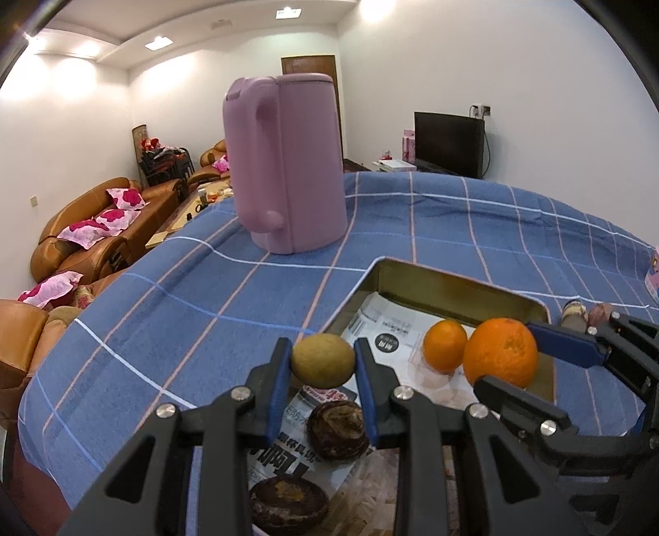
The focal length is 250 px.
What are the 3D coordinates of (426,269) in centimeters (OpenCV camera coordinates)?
(8.2, -0.9, 18.5)

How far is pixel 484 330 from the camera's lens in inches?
4.40

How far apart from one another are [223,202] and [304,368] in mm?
398

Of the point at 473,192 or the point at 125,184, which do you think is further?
the point at 125,184

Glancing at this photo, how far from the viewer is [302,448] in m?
0.124

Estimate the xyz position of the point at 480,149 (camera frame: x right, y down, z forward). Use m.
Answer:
(0.982, -0.824, 1.176)

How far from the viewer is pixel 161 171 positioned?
2.858 m

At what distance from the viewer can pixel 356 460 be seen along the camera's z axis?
0.117m

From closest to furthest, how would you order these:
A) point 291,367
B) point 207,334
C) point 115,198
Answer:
point 291,367, point 207,334, point 115,198

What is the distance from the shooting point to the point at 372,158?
3.140 metres

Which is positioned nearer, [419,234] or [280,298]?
[280,298]

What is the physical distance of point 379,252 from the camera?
292 millimetres

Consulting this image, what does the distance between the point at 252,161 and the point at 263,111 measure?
0.061 metres

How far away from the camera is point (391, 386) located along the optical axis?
83 mm

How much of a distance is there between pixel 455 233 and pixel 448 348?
0.227 meters

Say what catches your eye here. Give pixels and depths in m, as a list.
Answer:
- blue checked tablecloth (185, 313): 0.222 m
- tall pink kettle (288, 165): 0.248 m
- paper-lined metal tray (453, 285): 0.178 m
- small tan-green round fruit (323, 360): 0.101 m

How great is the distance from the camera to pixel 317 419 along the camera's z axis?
0.121m

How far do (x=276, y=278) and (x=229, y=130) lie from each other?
0.159 meters
